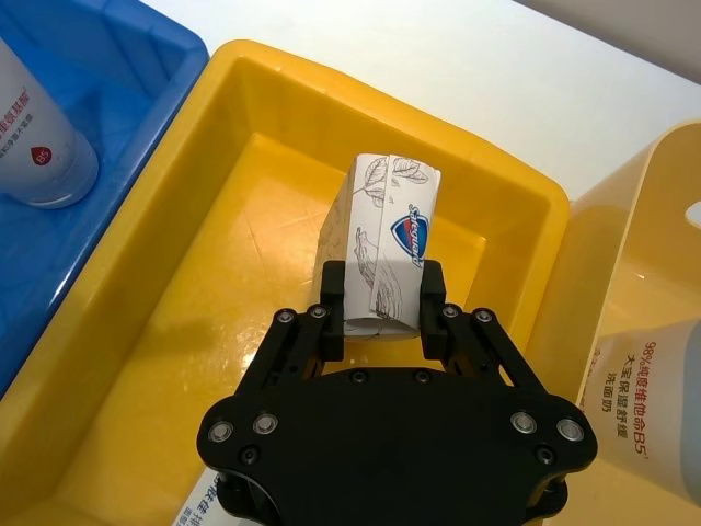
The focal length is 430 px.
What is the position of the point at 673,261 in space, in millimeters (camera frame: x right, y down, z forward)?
(183, 0, 243)

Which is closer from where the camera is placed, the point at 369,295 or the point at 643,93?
the point at 369,295

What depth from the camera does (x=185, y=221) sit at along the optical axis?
219 millimetres

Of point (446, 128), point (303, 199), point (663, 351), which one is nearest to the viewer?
point (663, 351)

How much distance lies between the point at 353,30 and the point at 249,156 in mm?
109

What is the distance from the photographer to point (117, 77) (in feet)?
0.805

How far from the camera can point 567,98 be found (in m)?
0.292

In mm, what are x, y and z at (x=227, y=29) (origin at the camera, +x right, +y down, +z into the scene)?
(-76, -141, 259)

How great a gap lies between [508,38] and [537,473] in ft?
0.933

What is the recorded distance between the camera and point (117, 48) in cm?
22.1

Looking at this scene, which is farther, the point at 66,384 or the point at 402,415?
the point at 66,384

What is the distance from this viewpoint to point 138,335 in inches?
8.67

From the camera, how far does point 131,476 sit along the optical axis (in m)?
0.210

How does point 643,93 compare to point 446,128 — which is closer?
point 446,128

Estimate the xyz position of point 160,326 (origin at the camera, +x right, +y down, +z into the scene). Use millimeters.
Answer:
(-101, 34, 225)

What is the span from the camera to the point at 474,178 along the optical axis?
213mm

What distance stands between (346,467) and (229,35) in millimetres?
255

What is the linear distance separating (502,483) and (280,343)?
0.262ft

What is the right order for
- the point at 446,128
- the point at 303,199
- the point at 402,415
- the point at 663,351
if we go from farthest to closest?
1. the point at 303,199
2. the point at 446,128
3. the point at 663,351
4. the point at 402,415

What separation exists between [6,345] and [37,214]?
0.306 feet

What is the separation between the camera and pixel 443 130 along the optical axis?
0.205 metres

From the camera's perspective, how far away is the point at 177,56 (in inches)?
8.18

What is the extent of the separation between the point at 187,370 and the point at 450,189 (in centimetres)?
16.8
